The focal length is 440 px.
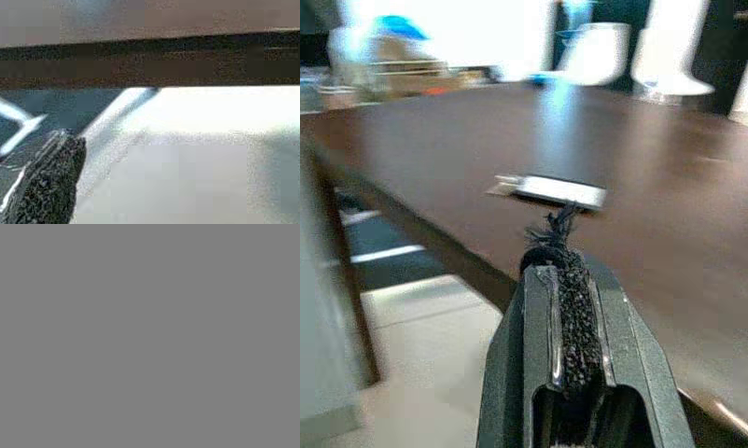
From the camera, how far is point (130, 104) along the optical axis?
136.2cm

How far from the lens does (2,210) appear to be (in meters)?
0.077

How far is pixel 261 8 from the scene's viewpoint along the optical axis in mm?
316

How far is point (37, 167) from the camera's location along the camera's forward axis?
9.0 centimetres

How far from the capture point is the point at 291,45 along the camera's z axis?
0.297 m
